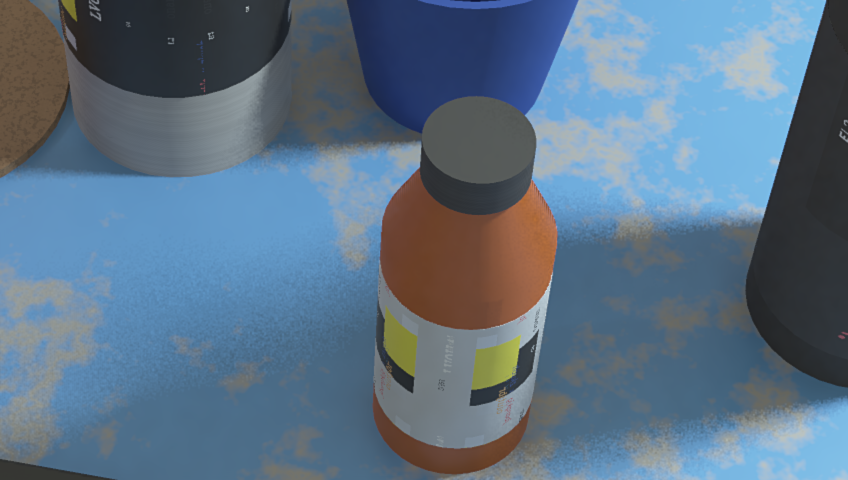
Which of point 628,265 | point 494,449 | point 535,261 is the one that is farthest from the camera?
point 628,265

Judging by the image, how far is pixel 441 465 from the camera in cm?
60.8

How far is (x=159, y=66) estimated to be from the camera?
63.4 cm

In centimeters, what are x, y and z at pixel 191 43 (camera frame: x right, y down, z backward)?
(-7.2, -6.1, -62.7)

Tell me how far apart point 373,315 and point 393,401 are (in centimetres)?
5.7

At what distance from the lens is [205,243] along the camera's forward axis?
2.169ft

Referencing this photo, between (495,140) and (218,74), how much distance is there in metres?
0.146

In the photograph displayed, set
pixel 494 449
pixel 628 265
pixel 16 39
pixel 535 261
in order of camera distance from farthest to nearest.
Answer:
pixel 16 39 > pixel 628 265 > pixel 494 449 > pixel 535 261

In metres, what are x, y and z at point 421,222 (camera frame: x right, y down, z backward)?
(-0.001, -0.005, -0.537)

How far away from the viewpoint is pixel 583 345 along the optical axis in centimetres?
64.3

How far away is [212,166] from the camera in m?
0.677

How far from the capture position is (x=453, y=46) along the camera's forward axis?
643mm

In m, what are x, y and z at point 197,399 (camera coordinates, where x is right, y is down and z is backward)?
(-0.070, 0.049, -0.624)

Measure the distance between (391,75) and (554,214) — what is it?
0.235 feet

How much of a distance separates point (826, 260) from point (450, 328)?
12.3cm

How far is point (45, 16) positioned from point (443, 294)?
241 millimetres

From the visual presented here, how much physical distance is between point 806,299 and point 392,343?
13.3cm

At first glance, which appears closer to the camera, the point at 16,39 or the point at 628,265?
the point at 628,265

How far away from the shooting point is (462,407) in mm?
582

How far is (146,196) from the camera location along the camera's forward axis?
67.2 centimetres

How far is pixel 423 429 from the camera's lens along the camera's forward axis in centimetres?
59.5

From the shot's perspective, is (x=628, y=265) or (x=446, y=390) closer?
(x=446, y=390)

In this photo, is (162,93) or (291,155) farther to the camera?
(291,155)
